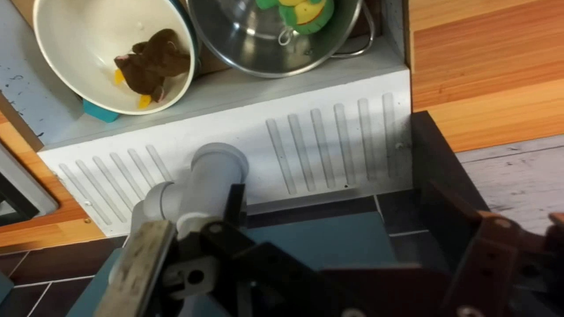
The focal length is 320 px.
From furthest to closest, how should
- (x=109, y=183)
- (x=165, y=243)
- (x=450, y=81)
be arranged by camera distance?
1. (x=109, y=183)
2. (x=450, y=81)
3. (x=165, y=243)

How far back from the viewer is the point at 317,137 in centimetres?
28.8

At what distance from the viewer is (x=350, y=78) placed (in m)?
0.262

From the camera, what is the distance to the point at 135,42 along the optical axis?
321mm

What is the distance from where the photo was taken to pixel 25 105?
12.08 inches

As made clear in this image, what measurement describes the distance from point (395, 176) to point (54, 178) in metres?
0.344

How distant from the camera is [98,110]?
320mm

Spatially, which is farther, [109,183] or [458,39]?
[109,183]

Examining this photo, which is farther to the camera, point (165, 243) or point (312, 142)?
point (312, 142)

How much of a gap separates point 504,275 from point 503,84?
0.787 feet

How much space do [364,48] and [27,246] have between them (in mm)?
465

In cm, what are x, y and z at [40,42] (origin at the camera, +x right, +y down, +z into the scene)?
(-20.9, -10.1, 27.9)

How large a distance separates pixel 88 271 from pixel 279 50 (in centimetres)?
30.9

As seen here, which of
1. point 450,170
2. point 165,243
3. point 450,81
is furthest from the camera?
point 450,81

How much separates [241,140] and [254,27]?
105 millimetres

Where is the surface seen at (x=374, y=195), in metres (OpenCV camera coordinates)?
(0.093, 0.037, 0.328)

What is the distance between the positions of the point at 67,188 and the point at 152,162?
0.347 feet

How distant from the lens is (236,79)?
31.4 cm

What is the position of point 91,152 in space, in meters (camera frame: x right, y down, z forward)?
(-0.184, -0.006, 0.311)

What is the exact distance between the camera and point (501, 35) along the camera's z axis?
0.243 metres

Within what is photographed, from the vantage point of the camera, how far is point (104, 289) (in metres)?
0.260

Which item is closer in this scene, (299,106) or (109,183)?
(299,106)

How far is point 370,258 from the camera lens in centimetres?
22.7
